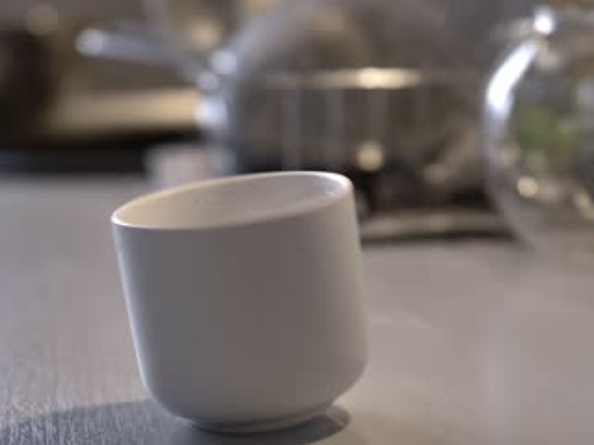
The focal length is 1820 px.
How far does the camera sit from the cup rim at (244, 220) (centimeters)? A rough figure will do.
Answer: About 59cm.
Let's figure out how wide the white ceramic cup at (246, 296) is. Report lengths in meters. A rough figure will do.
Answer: About 0.08m.
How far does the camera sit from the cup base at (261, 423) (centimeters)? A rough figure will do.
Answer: About 63cm.
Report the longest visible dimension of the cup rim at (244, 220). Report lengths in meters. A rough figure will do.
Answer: About 0.08m.
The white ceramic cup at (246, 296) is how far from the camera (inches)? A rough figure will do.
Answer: About 24in.
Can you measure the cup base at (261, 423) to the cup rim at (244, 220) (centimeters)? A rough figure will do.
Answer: About 8cm.
